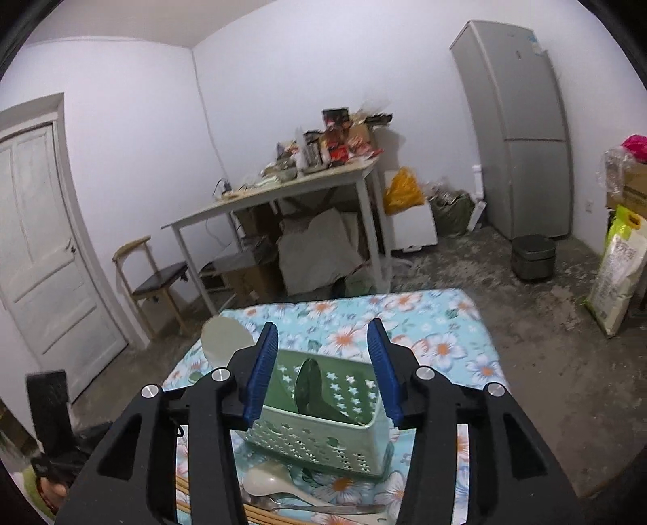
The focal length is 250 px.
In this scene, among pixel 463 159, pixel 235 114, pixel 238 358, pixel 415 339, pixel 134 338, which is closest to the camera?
pixel 238 358

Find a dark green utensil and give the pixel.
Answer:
[310, 387]

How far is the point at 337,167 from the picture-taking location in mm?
1225

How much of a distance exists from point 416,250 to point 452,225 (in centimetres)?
39.2

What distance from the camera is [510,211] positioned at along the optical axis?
1.343m

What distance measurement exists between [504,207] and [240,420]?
1.997m

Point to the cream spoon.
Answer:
[267,480]

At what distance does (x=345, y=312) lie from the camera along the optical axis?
44.6 centimetres

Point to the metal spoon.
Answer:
(323,506)

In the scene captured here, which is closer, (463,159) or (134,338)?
(134,338)

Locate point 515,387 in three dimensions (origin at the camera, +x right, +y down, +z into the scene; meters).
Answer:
(0.691, 0.426, 0.600)

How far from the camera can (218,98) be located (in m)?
2.033

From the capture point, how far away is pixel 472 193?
180.7cm

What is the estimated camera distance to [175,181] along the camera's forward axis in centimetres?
186.3

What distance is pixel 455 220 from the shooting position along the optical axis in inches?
67.11

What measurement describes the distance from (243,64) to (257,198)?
6.479 ft

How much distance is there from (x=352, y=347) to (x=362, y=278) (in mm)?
958

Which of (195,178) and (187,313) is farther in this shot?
(195,178)

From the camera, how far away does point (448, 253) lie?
158.9 centimetres

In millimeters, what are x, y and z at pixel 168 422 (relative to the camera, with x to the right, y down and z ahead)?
(-50, 51, 58)
